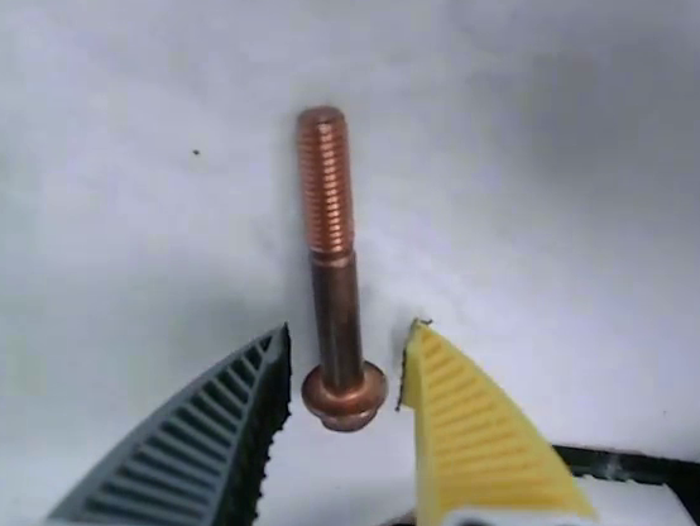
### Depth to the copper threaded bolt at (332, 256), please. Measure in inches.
Looks like 4.5in.

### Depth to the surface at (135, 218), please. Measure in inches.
Looks like 4.3in.

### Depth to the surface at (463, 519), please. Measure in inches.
Looks like 3.1in.

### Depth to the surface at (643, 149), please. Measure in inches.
Looks like 4.6in.

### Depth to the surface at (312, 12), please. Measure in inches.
Looks like 3.6in.

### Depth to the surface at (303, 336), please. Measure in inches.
Looks like 5.3in.

